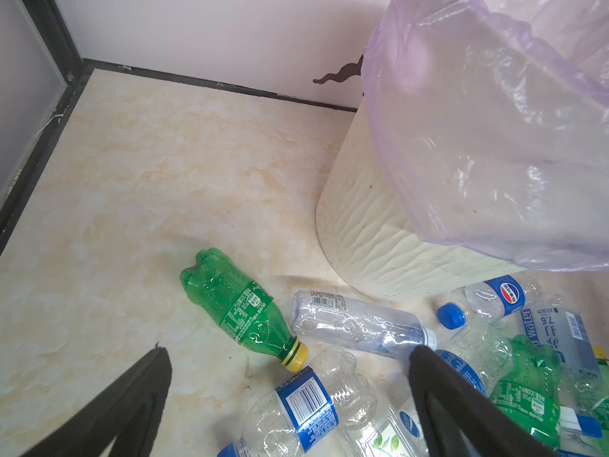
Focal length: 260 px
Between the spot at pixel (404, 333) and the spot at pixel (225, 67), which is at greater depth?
The spot at pixel (225, 67) is more distant.
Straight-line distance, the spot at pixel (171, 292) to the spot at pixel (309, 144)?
Estimated: 33.1cm.
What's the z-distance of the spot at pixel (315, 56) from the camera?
Estimated at 49.8cm.
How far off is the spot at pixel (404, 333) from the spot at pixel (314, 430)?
About 14.3cm apart.
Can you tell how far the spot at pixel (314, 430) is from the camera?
Depth: 24.9cm.
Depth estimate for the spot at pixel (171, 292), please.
The spot at pixel (171, 292) sits about 30.9cm away.
